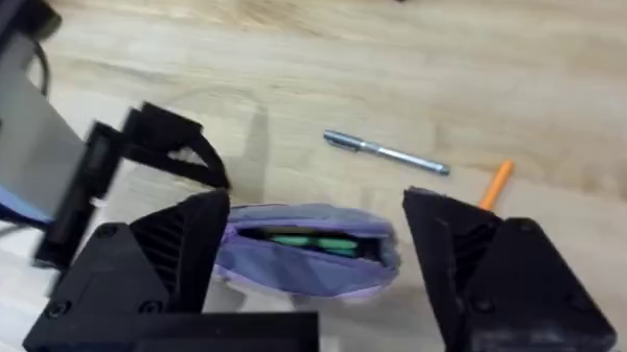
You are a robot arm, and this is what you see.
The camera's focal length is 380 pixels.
[request] Work out how far the point at <446, 34> is from the camera's viewpoint. Report lengths in mm. Roughly is fine. Tell me briefly.
[reply] 456 mm.
[request] Tell me if the point at <485, 83> is beyond 300 mm from the camera.
[reply] yes
[request] Is the point at <241, 96> more than 260 mm from where the picture was taken?
[reply] yes
[request] Please tell me whether the point at <68, 64> or the point at <271, 121> is farther from the camera. Answer in a sentence.
[reply] The point at <68, 64> is the more distant one.
[request] Find the real distance, not the image one, between the point at <364, 107> and the point at <241, 96>. Report lengths in mm. Roughly is fine. Answer in a sentence.
[reply] I'd say 155 mm.
[request] Judging from the image, how far is the point at <271, 121> from the point at <68, 64>, in mm? Roughly is fine. Answer in a sentence.
[reply] My estimate is 334 mm.
